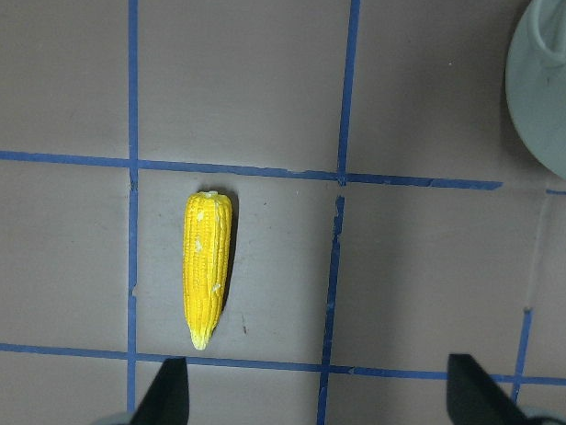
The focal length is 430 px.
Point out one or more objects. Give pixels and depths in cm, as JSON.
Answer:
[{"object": "corn", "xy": [207, 268], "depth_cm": 45.0}]

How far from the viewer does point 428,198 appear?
0.480m

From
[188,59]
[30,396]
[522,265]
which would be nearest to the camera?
[188,59]

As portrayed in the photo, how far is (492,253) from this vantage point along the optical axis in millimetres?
490

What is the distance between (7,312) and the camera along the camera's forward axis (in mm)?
511

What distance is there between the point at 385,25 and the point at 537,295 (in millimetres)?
352

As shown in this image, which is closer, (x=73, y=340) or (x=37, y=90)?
(x=37, y=90)

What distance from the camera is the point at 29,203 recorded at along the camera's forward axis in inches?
19.22

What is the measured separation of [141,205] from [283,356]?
0.243 meters

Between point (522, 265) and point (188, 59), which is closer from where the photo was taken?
point (188, 59)

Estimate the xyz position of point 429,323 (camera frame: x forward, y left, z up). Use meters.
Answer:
(0.506, -0.173, -0.131)

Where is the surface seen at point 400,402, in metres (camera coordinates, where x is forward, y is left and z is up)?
(0.524, -0.143, -0.232)

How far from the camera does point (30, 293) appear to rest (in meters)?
0.507

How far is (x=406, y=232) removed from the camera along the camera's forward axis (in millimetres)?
488

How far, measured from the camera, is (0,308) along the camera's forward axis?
511 mm

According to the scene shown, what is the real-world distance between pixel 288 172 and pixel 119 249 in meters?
0.214

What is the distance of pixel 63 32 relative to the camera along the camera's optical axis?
45.3cm

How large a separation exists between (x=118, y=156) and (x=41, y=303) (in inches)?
7.87
